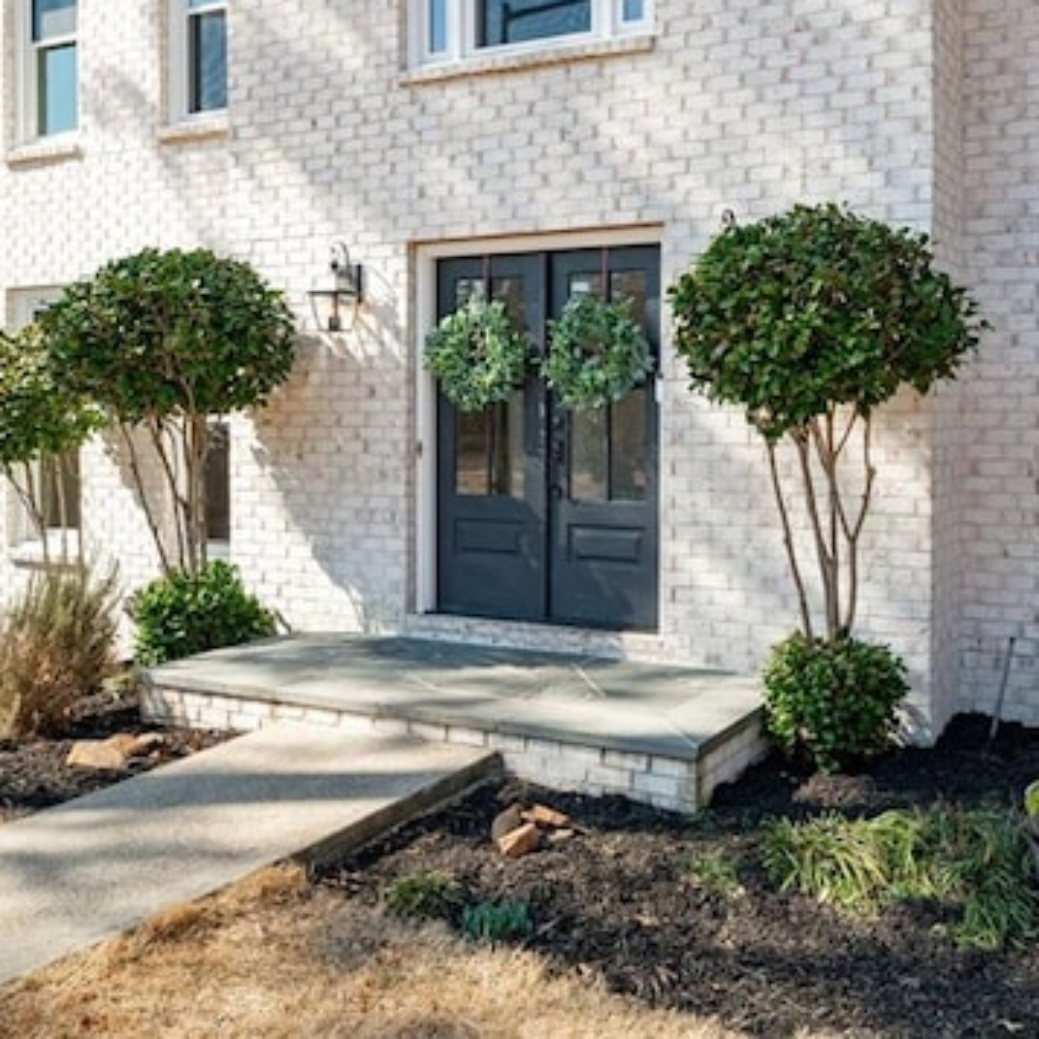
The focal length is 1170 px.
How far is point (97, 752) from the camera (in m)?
5.62
